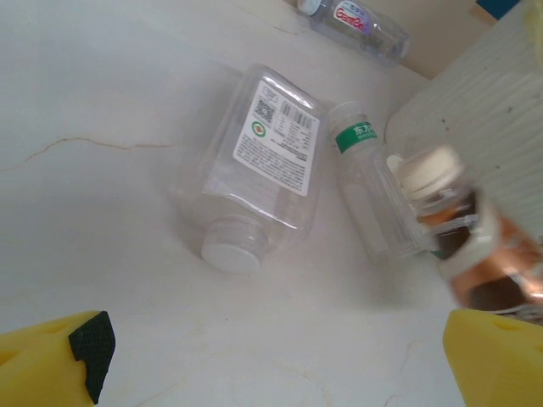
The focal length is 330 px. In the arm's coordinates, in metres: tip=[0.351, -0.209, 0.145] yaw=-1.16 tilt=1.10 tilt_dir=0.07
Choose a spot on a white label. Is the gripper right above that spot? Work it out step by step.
White label: at (276, 142)
Where the gripper would land: (153, 367)
Gap right in the picture ≈ 0.049 m
Gap up in the picture ≈ 0.147 m
Picture right, in the arm's axes = (cos(yaw), sin(yaw)) = (cos(-1.16), sin(-1.16)) = (0.399, -0.917)
Picture up, in the arm's axes = (-sin(yaw), cos(yaw)) = (0.917, 0.399)
Move = gap right * picture right + gap up * picture up = 0.049 * (0.399, -0.917) + 0.147 * (0.917, 0.399) = (0.154, 0.014) m
Target = tip + move = (0.351, -0.209) + (0.154, 0.014) = (0.505, -0.195) m
Distance to move = sqrt(0.154^2 + 0.014^2) = 0.155 m
Lined up (within 0.02 m)? 0.155 >= 0.02, so no
